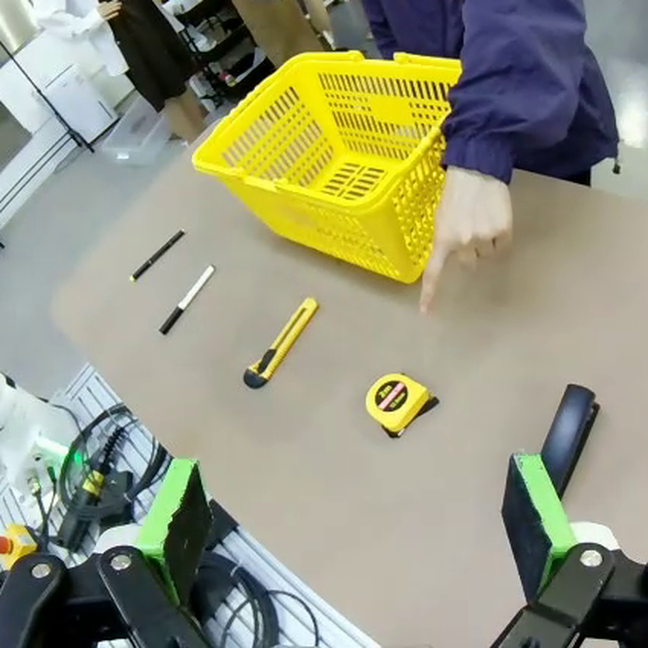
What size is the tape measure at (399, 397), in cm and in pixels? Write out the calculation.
Actual size ≈ 6.3 cm
Edges: (373, 420), (417, 382)
Size in the image = sqrt((417 - 373)^2 + (420 - 382)^2) = 58 px
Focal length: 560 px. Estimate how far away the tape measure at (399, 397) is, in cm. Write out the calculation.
Distance from the camera = focal length * actual size / size in the image = 560 * 6.3 / 58 = 60.8 cm
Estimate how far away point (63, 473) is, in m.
0.903
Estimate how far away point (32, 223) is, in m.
3.502
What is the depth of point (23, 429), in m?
0.887
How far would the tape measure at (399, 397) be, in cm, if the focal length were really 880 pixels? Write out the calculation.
Distance from the camera = focal length * actual size / size in the image = 880 * 6.3 / 58 = 95.6 cm
